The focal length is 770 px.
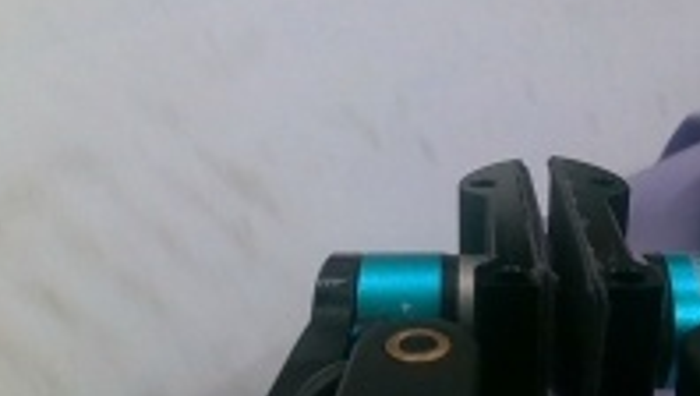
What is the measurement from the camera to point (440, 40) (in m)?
0.218

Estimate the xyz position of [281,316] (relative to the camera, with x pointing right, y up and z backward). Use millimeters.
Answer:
(-13, -23, -152)

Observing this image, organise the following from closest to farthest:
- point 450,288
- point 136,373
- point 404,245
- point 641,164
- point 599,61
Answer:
point 450,288 → point 136,373 → point 404,245 → point 641,164 → point 599,61

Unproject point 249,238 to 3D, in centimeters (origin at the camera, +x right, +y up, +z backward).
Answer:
(-2.0, -0.8, -16.3)

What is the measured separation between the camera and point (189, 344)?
0.476 ft

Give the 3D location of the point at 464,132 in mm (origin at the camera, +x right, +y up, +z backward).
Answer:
(30, 17, -195)

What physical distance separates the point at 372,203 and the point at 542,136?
5.5 centimetres

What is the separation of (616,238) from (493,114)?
121mm

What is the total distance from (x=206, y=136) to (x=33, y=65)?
0.042 m

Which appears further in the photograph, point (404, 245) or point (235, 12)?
point (235, 12)

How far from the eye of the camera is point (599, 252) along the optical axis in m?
0.082

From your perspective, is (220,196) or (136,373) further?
(220,196)

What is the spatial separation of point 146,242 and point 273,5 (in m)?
0.085

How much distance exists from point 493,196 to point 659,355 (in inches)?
1.16

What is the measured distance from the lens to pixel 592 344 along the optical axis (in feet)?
0.254

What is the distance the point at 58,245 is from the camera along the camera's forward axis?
155 mm

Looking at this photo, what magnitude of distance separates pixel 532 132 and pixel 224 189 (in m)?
0.082

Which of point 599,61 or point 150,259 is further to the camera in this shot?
point 599,61

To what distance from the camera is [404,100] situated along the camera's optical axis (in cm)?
19.8

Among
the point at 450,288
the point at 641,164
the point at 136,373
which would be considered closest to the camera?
the point at 450,288

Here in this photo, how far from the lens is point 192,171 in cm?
17.2

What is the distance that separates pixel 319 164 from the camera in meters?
0.180

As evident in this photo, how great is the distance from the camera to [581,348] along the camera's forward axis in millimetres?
81
